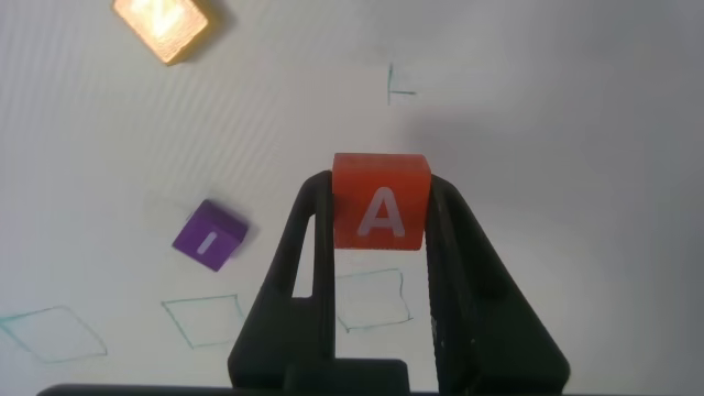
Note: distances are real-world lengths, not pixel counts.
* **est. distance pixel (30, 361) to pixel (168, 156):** 221 millimeters
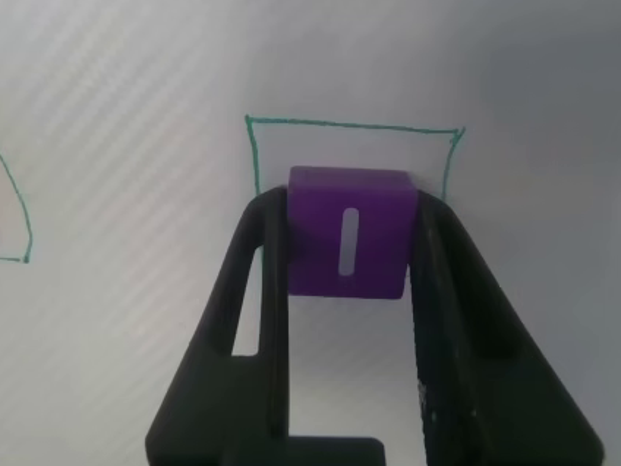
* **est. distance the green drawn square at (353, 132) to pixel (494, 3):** 42 millimeters
